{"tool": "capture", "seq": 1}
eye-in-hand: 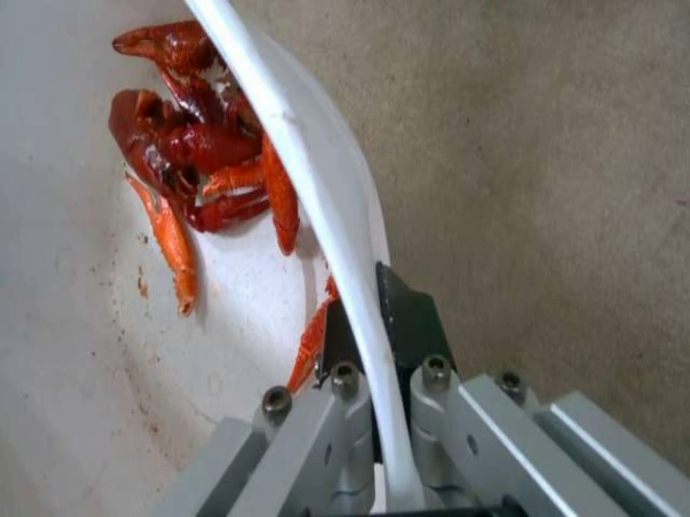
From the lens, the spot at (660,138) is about 0.525 metres away.
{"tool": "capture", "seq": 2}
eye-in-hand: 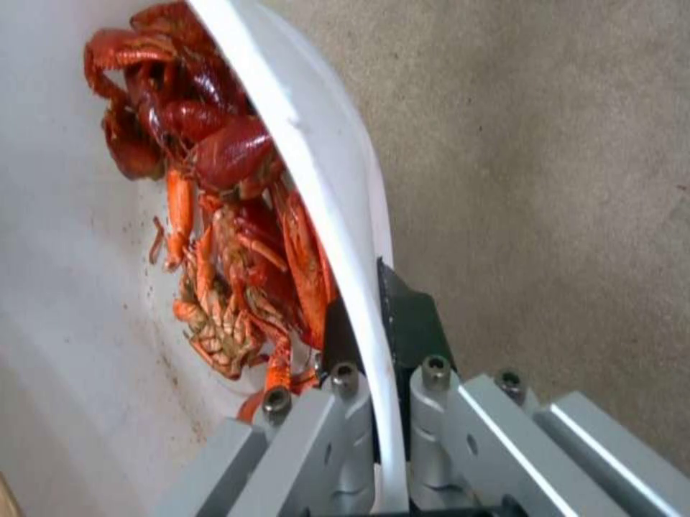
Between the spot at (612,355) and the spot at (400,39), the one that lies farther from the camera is the spot at (400,39).
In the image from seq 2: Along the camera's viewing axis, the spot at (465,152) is 0.664 metres out.
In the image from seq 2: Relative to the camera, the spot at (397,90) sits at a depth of 0.713 metres.
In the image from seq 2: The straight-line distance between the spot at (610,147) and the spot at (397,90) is 0.375 metres.
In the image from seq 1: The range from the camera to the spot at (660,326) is 0.557 metres.
